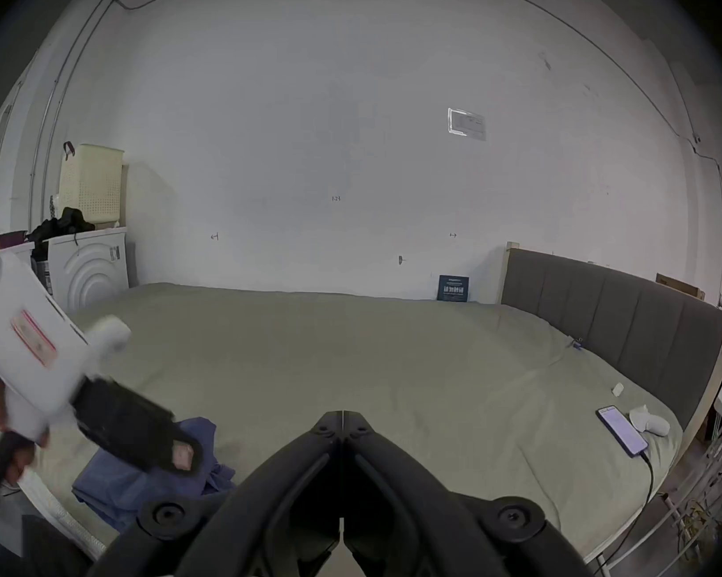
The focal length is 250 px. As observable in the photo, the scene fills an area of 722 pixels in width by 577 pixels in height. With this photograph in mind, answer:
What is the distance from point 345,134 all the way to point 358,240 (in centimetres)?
54.3

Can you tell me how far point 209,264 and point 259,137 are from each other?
0.72m

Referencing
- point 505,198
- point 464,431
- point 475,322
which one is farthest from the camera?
point 505,198

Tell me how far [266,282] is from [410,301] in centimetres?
72.9

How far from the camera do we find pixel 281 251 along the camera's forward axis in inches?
47.72

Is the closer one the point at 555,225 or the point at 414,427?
the point at 414,427

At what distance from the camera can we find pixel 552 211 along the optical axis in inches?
49.01

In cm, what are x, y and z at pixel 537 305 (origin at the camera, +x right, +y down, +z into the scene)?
(76.7, 6.1, 92.1)

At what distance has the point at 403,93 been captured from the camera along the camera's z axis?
1.06 meters

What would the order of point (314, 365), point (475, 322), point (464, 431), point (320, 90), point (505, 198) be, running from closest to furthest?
point (464, 431) < point (314, 365) < point (475, 322) < point (320, 90) < point (505, 198)

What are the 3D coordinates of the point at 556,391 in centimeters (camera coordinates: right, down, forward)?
(46.9, 23.3, 44.5)

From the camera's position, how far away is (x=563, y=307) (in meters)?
0.75

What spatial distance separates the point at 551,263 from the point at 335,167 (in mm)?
1070

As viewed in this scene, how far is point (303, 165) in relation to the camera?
3.695ft

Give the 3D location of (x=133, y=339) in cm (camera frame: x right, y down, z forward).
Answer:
(-64.8, 13.7, 51.0)

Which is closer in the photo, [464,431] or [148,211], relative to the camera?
[464,431]

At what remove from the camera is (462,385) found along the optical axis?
49.5 cm

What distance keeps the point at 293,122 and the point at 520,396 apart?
1.42 metres

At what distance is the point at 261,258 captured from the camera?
3.980ft

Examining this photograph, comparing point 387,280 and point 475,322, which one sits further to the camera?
point 387,280

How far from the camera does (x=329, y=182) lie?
3.789ft

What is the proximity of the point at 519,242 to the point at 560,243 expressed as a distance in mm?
371

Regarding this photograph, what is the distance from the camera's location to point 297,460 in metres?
0.07
